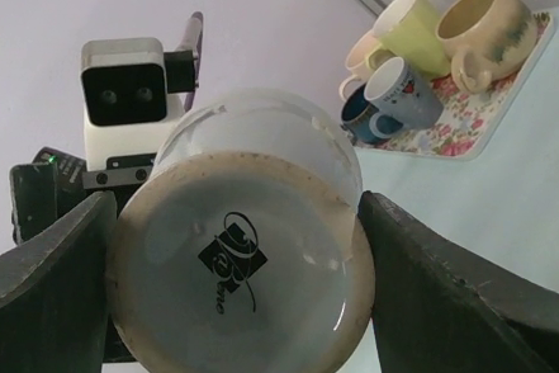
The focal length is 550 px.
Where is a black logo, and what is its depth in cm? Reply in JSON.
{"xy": [233, 259], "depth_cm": 12.2}
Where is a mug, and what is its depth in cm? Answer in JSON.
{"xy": [487, 26], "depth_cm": 60.1}
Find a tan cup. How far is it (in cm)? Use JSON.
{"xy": [368, 53], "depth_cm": 76.6}
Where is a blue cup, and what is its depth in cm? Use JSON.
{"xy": [372, 126], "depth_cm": 73.4}
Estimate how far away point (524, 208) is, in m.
0.504
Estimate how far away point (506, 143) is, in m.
0.578
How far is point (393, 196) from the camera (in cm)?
69.2
